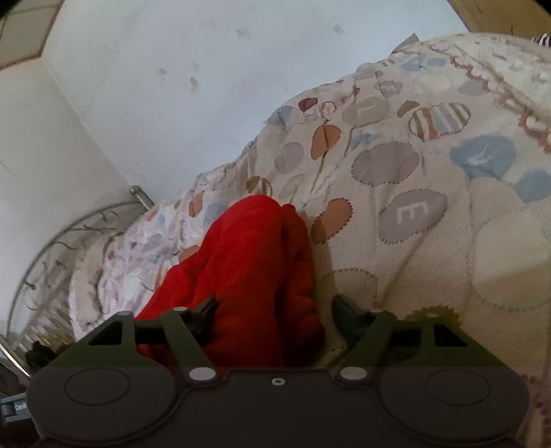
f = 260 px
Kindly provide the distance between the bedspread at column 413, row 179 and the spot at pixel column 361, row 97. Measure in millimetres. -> 230 millimetres.
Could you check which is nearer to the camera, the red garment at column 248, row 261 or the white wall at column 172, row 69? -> The red garment.
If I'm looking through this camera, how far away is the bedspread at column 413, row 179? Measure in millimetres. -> 189 millimetres.
